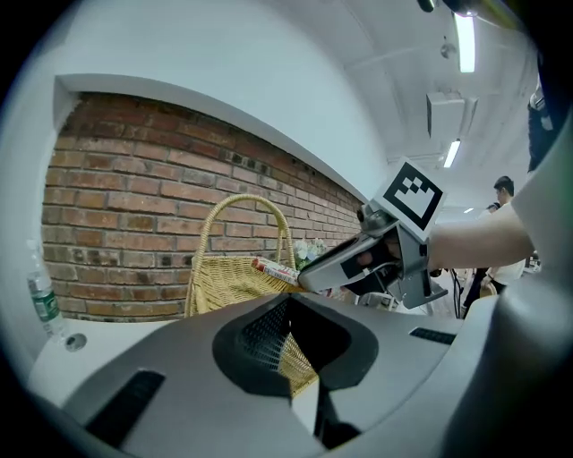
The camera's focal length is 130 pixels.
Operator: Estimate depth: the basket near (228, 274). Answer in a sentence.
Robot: The basket near (228, 274) sits 25.2 centimeters from the camera.
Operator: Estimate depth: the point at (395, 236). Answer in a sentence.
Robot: The point at (395, 236) sits 11.1 centimeters from the camera.
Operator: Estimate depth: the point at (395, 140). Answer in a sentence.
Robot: The point at (395, 140) sits 212.6 centimeters from the camera.
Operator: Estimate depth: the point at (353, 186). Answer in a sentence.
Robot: The point at (353, 186) sits 98.3 centimeters from the camera.
